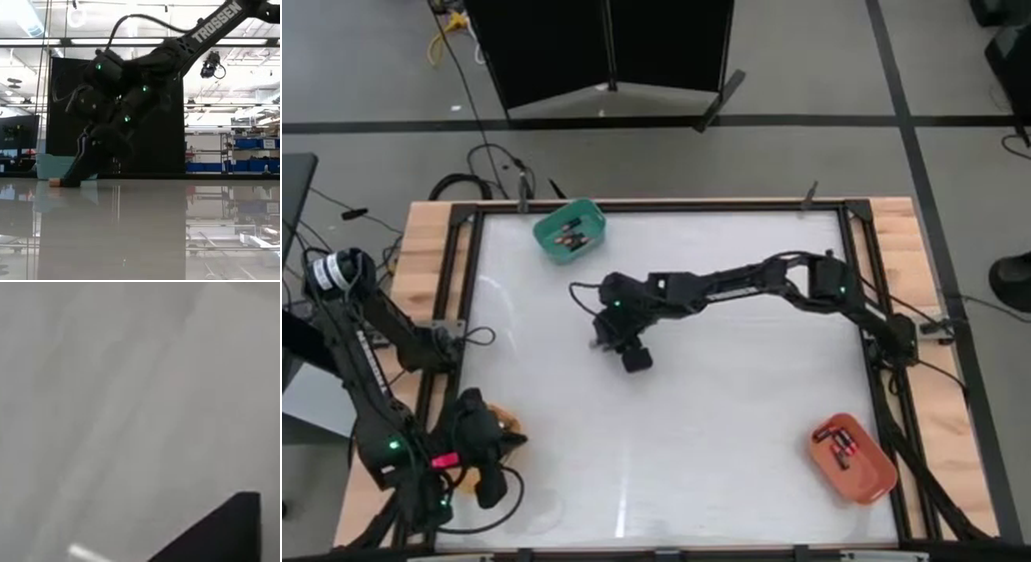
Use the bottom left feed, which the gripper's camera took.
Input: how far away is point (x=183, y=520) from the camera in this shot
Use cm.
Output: The camera is 11.6 cm from point (x=183, y=520).
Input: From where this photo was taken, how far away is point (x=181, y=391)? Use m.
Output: It's roughly 0.125 m from the lens.
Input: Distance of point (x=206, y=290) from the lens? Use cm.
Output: Roughly 13.2 cm.
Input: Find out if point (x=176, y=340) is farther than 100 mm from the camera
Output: Yes.
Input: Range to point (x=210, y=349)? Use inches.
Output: The depth is 5.0 in.
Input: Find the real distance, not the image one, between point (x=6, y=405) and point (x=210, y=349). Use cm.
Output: Somewhere around 4.1 cm.
